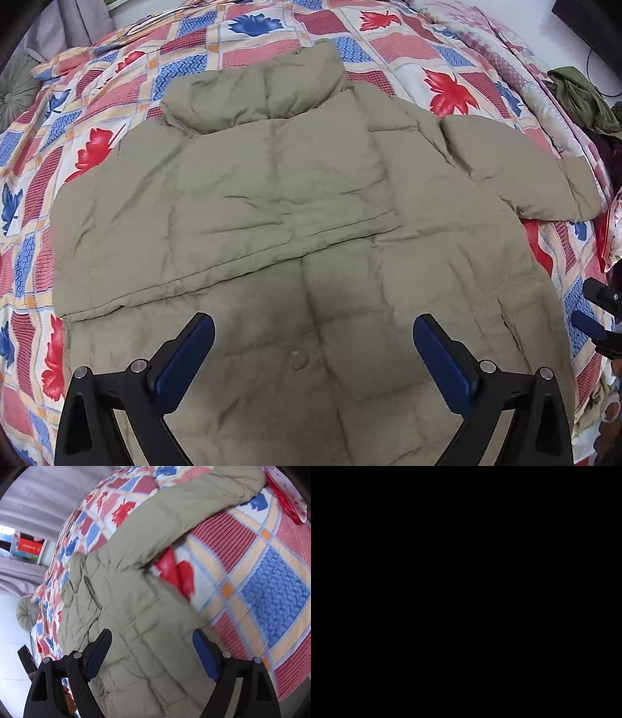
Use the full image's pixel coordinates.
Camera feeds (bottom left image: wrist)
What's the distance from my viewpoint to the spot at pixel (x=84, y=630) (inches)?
About 11.7 inches

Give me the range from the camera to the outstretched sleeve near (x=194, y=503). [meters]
About 0.158 meters

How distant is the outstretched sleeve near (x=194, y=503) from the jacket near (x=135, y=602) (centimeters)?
About 19.7 centimeters

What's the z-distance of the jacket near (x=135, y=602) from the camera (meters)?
About 0.196 meters

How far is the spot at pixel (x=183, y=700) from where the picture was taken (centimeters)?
About 11.1 centimeters

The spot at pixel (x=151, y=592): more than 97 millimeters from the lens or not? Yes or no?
Yes

